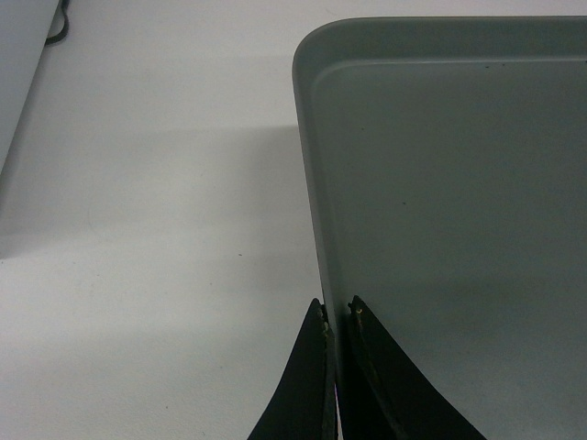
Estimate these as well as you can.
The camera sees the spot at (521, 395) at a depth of 10 cm.
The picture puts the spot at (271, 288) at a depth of 16 cm.
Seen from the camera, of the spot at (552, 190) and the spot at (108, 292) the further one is the spot at (108, 292).
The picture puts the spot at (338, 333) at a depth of 9 cm.
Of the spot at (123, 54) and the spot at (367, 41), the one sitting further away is the spot at (123, 54).
